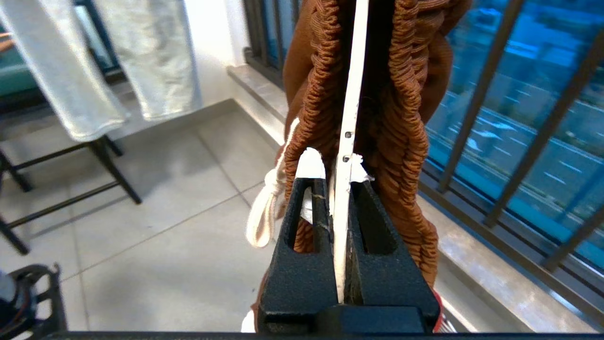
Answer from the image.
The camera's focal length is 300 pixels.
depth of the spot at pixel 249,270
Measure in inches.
From the viewpoint of this photo, the spot at pixel 249,270 is 39.6 in away.
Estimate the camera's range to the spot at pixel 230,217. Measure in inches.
The estimated depth of the spot at pixel 230,217 from the camera is 45.9 in.
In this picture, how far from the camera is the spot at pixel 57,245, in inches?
Seen from the camera, the spot at pixel 57,245 lies at a depth of 43.5 in.
